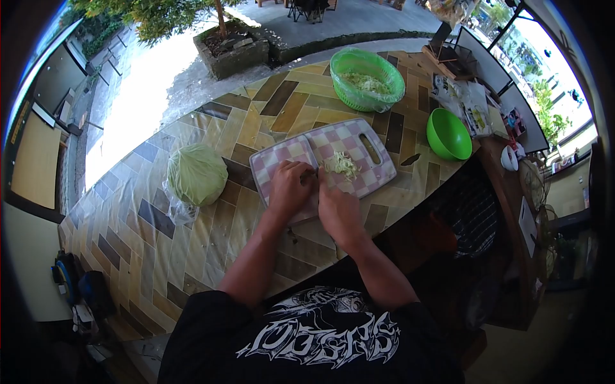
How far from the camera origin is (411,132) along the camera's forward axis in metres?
0.574

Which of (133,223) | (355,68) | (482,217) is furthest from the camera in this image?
(482,217)

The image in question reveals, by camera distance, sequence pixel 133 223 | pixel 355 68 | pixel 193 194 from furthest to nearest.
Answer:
1. pixel 355 68
2. pixel 133 223
3. pixel 193 194

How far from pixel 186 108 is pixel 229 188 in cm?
188.2

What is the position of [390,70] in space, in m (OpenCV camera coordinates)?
(0.272, -0.372, 0.508)

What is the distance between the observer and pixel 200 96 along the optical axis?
1791mm

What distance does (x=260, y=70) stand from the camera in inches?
77.54

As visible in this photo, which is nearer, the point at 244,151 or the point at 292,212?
the point at 292,212

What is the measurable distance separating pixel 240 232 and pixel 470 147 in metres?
0.744

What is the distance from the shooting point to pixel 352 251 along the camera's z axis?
35.4cm

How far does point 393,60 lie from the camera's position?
2.281 feet

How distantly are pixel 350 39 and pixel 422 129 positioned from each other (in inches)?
96.88

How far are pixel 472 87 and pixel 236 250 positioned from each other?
1310mm

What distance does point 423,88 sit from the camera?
652mm

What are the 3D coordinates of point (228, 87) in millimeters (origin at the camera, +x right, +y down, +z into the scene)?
(-846, -1095, 1858)

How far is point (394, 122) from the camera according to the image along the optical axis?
578 millimetres

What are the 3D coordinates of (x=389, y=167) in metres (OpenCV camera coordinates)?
(0.231, -0.053, 0.507)

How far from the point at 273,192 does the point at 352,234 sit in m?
0.183

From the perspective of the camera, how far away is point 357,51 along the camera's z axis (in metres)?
0.500

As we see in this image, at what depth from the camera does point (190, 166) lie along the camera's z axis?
1.247 ft

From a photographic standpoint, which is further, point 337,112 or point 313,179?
point 337,112

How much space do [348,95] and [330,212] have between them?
315mm

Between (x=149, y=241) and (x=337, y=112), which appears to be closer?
(x=149, y=241)
